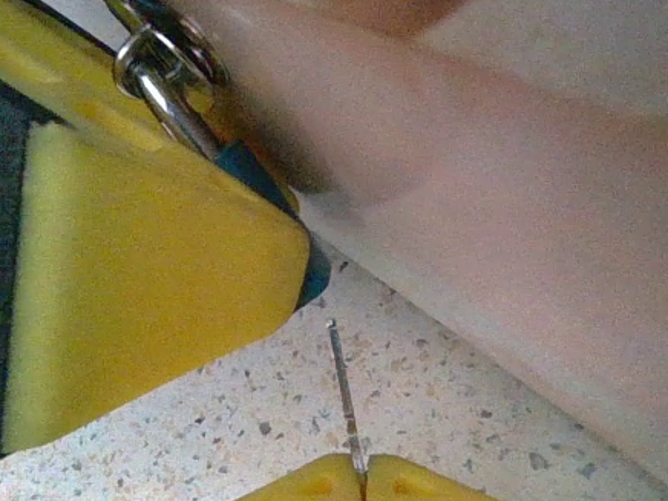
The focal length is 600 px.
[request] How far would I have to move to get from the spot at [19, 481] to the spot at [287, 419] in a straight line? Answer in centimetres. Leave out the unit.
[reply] 10.5
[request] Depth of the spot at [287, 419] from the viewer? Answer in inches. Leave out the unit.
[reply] 6.2
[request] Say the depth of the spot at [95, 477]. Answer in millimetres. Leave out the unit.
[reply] 182
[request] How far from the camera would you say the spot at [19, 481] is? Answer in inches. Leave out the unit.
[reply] 7.8
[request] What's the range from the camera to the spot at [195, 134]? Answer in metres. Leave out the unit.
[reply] 0.084
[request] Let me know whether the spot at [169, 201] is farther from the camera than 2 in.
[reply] yes
